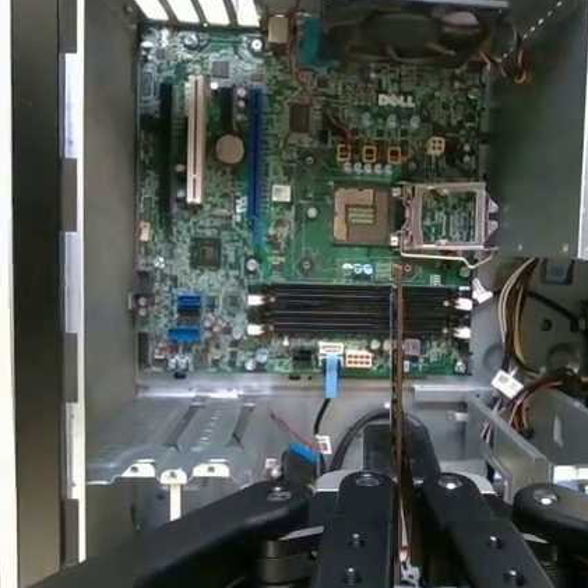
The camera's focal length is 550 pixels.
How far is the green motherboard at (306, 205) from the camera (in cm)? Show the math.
Real size ~ 24.2 cm
Edge pixels: (138, 199), (483, 212)
Size in the image = sqrt((483 - 138)**2 + (212 - 199)**2) = 345 px
Distance = focal length * real size / size in the image = 550 * 24.2 / 345 = 38.6 cm
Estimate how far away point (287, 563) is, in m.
0.102
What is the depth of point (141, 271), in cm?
38.3
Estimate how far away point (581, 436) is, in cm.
33.8
